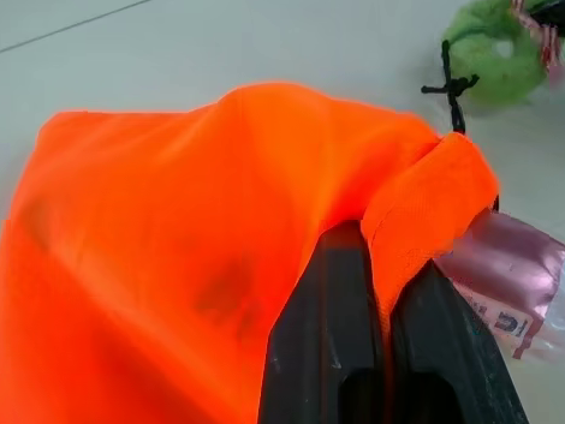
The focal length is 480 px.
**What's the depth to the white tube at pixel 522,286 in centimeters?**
9.8cm

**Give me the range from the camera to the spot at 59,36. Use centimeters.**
25.2cm

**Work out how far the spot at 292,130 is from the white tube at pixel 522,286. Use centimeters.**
6.3cm

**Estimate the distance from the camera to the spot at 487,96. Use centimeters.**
21.8cm

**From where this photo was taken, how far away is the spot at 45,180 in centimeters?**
15.2cm

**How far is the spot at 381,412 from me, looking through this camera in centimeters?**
6.4cm

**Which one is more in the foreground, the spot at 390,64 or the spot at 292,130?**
the spot at 292,130

